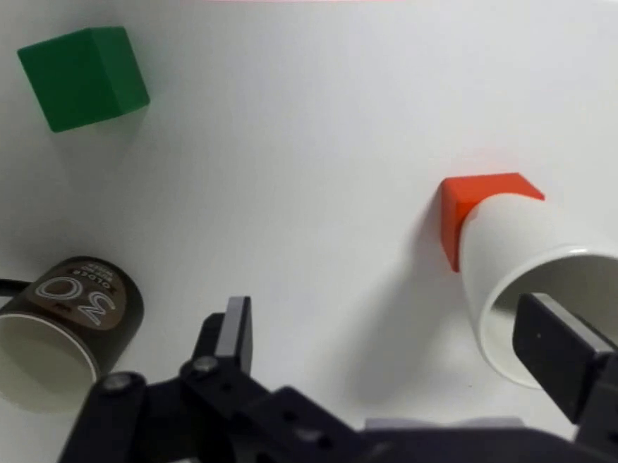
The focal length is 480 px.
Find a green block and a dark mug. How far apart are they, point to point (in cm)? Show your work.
Green block: pixel (81, 68), depth: about 28.1 cm
Dark mug: pixel (90, 316), depth: about 34.1 cm
Gap across the image: about 15.3 cm
Depth gap = 34.1 - 28.1 = 6.0 cm
Total distance = sqrt(gap across the image^2 + depth gap^2) = sqrt(15.3^2 + 6.0^2) = 16.4 cm
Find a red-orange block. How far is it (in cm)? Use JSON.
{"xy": [466, 191], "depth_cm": 30.3}
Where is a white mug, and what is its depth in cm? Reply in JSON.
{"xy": [529, 252], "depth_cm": 19.6}
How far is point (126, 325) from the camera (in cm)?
37.7
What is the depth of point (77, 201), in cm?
37.5
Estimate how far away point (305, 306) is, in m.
0.393
